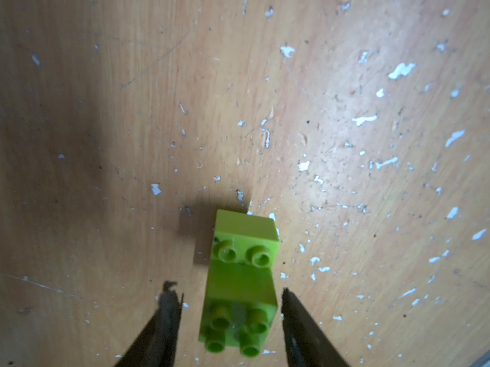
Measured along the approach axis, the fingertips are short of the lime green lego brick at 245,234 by 0.5 in.
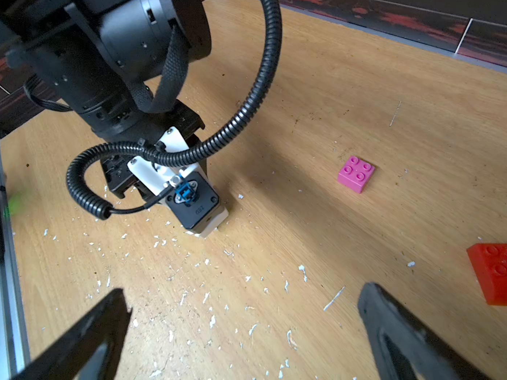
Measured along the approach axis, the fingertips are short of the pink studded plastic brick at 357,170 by 8.1 in.
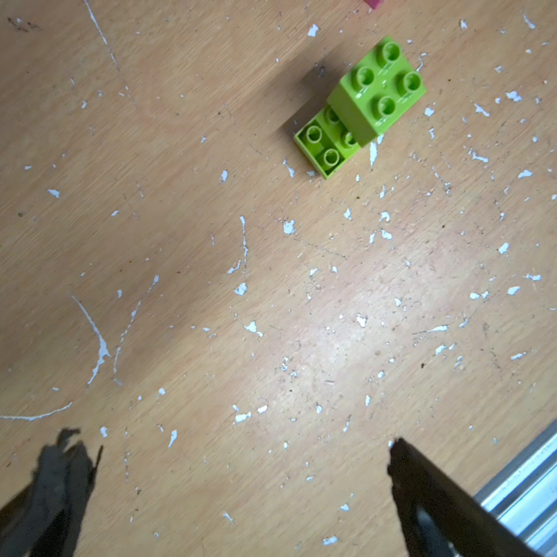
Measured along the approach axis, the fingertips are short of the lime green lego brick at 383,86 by 4.4 in.
